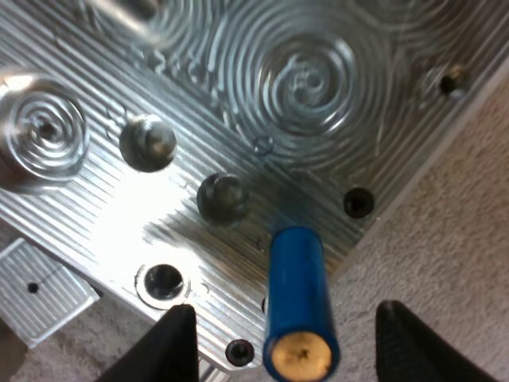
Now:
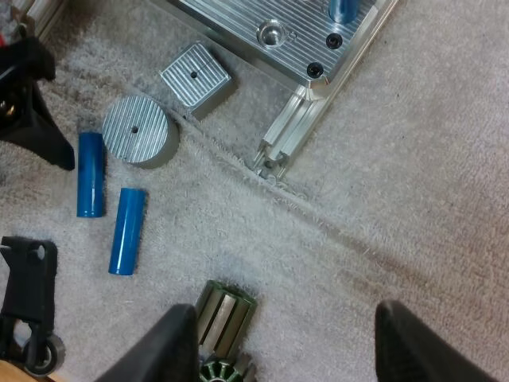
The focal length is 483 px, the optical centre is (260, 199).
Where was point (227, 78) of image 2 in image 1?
[90, 300]
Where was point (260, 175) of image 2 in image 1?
out of view
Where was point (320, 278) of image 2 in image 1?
out of view
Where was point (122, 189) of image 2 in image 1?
out of view
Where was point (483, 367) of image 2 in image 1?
out of view
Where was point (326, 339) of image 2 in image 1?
out of view
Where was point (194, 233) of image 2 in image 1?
out of view
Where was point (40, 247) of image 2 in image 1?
out of view
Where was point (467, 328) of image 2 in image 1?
out of view
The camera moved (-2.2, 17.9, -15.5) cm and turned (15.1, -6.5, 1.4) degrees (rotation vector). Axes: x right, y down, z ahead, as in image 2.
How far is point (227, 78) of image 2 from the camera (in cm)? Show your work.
Match in image 1: (90, 300)
Lens distortion: small
Corrected for the turn = (90, 300) rotated by (-15.1, 6.5, -1.4) degrees = (141, 442)
Disparity in y = 442 - 78 = 364 px
Pixels from centre = 442 - 199 = 243 px
Depth = (focal length × move down - pixels from centre × move ahead) / disparity = (483 × 17.9 - 243 × (-15.5)) / 364 = (8645.7 - (-3766.5)) / 364 = 12412.2 / 364 = 34.1 cm
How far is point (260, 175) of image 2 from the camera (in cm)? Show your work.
Match in image 1: out of view, so can't triangulate
Depth by eye ≈ 36.0 cm
